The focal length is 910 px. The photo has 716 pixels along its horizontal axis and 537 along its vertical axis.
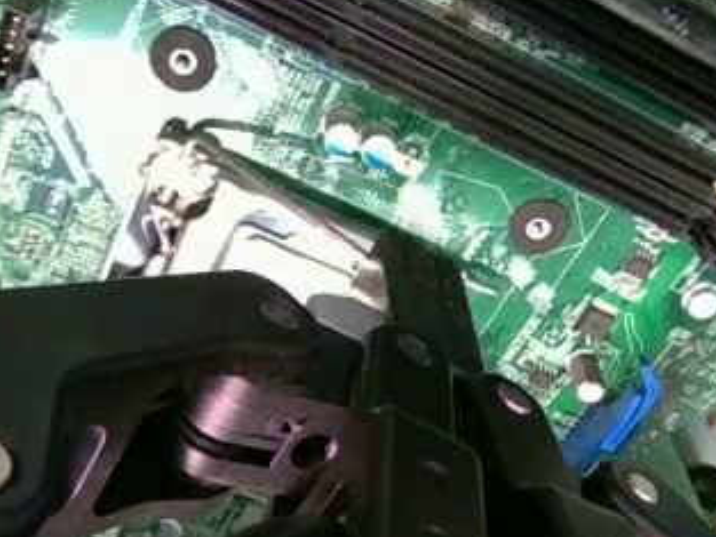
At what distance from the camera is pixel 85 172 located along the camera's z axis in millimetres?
178

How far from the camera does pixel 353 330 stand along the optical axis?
0.424 ft

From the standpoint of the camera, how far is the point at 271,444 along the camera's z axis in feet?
0.372

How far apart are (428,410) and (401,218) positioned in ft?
0.256

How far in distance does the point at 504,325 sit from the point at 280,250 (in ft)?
0.168

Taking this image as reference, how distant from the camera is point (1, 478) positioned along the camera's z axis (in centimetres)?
6.9

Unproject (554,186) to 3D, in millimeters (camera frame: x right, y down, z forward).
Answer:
(38, -16, 179)

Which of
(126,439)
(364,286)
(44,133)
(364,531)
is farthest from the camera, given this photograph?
(44,133)

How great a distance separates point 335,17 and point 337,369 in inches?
2.67

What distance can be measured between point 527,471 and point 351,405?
23mm

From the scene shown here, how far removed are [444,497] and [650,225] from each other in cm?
10.9

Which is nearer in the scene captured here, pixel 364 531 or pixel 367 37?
pixel 364 531

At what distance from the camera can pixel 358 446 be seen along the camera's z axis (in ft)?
0.321

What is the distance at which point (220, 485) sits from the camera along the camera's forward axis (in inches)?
4.32

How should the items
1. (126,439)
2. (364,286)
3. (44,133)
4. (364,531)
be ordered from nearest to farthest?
(364,531)
(126,439)
(364,286)
(44,133)

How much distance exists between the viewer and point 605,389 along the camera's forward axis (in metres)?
0.187

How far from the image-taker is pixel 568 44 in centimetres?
16.1

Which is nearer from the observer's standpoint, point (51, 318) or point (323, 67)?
point (51, 318)

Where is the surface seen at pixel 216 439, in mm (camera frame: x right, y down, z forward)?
(-18, 21, 110)

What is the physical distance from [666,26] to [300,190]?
76mm

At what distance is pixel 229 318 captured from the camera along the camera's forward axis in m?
0.107

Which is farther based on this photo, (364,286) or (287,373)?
(364,286)

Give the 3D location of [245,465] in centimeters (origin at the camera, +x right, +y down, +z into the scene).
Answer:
(-1.4, 2.5, 11.2)
